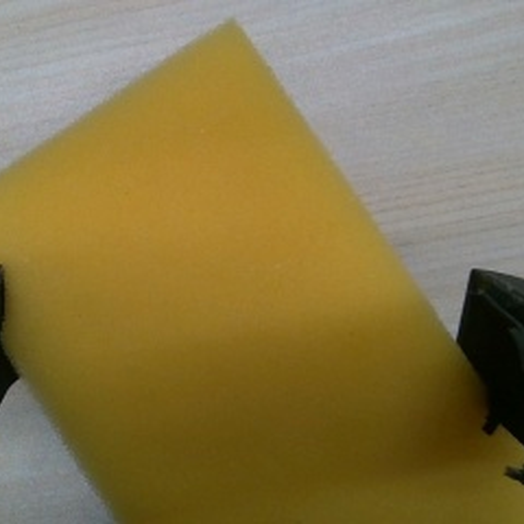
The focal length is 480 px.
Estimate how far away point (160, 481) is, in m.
0.09
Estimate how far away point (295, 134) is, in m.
0.10
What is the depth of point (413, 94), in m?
0.13
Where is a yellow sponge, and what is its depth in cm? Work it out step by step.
Location: (210, 295)
Endpoints: (95, 480), (402, 268)
Apparent size = √((402 − 95)² + (480 − 268)²) = 373 px
True size ≈ 7.5 cm
Distance from the camera = focal length × true size / apparent size = 480 × 7.5 / 373 = 9.7 cm
